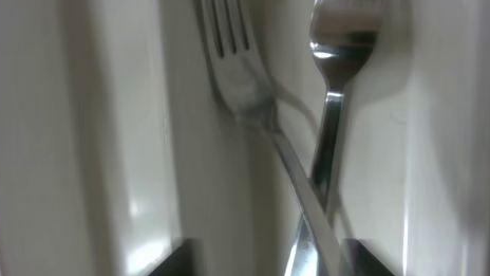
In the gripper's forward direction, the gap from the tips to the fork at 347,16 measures 7.9 centimetres.
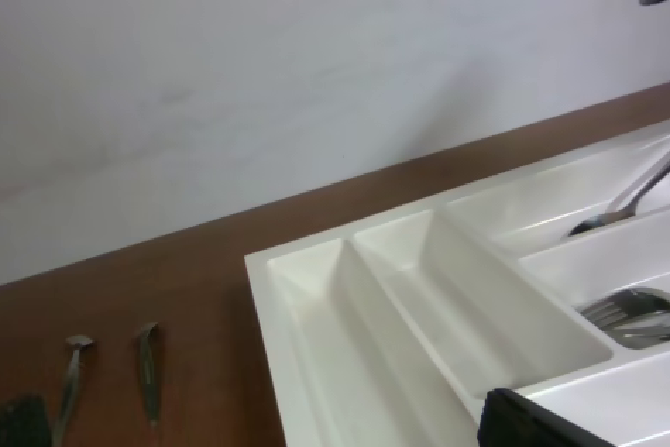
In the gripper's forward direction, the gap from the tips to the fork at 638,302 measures 18.2 centimetres.
